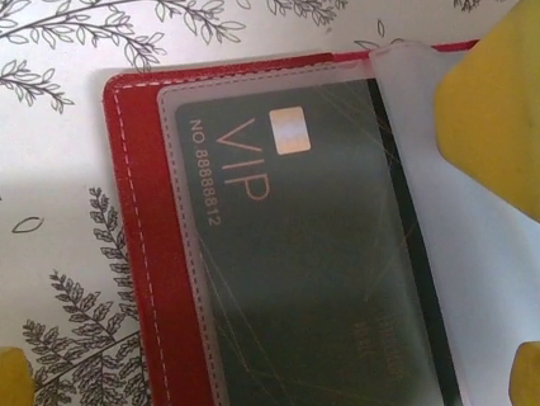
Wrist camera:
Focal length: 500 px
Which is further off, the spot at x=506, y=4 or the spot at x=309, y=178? spot at x=506, y=4
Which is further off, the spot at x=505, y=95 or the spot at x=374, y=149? spot at x=374, y=149
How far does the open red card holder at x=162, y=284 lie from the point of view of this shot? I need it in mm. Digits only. 110
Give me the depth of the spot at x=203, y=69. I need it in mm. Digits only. 122
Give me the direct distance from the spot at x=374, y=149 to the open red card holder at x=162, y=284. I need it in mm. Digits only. 60
